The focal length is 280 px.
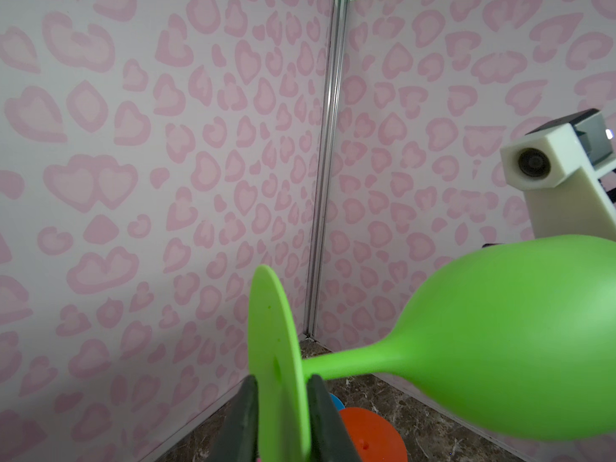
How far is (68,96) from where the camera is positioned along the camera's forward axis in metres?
0.345

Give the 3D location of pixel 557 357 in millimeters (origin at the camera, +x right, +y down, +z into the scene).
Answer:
(82, 39, 103)

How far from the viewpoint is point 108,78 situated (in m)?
0.379

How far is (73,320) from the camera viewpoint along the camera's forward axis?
1.290ft

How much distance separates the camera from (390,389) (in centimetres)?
77.6

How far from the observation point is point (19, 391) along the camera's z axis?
351mm

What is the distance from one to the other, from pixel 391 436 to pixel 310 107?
701 mm

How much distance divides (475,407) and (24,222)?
48.4 centimetres

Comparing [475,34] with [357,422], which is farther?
[475,34]

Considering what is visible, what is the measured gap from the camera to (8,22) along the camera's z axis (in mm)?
287

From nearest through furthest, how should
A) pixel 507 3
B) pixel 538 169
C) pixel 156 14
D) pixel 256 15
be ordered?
pixel 538 169, pixel 156 14, pixel 256 15, pixel 507 3

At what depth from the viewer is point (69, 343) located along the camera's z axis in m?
0.393

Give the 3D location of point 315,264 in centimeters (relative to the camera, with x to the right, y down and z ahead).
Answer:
(1.7, 10.2, 92.5)

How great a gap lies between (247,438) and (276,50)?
2.344 feet

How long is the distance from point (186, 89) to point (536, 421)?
1.842 feet

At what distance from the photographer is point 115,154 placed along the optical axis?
404 mm

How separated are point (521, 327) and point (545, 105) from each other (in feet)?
2.266

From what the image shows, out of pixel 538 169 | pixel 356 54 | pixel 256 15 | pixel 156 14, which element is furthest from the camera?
pixel 356 54

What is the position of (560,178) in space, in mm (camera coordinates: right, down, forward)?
(154, -30, 190)

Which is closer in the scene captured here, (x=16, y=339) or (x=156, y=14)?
(x=16, y=339)

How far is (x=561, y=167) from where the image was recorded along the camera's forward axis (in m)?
0.187

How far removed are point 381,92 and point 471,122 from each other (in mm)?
225

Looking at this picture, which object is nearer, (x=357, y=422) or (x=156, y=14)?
(x=357, y=422)
